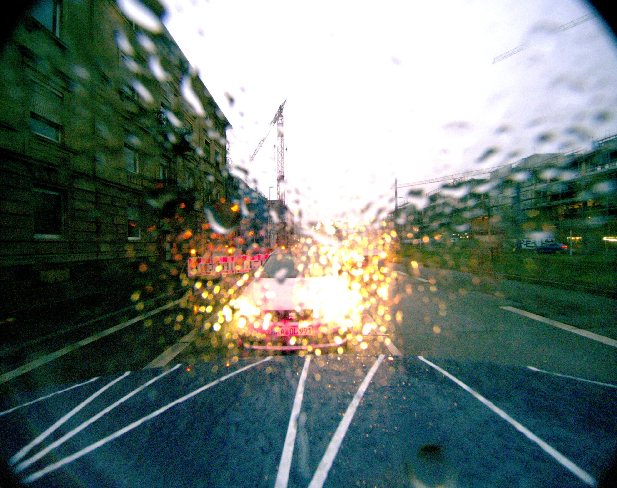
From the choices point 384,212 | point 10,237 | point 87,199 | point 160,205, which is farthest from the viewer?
point 384,212

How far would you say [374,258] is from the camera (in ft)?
33.6

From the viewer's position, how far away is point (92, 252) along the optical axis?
9.33m

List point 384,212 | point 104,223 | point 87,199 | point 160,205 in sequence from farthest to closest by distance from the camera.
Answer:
point 384,212, point 160,205, point 104,223, point 87,199

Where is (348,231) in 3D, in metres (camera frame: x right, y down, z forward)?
(11.24, -4.45, 62.61)

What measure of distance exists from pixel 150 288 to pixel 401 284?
9728 mm

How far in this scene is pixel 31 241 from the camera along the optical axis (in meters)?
7.35

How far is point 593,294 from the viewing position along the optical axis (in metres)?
5.55

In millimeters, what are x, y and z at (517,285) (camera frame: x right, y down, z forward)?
(7046, 1313, 7352)

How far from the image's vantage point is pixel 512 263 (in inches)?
587

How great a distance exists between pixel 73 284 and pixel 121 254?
256 cm

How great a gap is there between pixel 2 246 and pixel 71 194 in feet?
9.15

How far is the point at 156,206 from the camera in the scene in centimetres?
1288

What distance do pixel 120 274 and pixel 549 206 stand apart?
2572 inches

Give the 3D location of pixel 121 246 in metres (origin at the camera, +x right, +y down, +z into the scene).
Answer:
(-9.28, 0.03, 10.69)

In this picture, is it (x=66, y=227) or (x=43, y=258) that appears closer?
(x=43, y=258)

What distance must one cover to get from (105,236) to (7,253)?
10.5 ft

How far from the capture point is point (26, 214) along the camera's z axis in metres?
7.18

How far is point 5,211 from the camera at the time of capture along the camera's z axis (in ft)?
22.0

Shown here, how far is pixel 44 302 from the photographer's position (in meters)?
6.13

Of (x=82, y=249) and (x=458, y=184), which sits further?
(x=458, y=184)

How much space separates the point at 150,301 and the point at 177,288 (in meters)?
1.76

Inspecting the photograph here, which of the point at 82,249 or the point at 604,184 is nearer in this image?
the point at 82,249
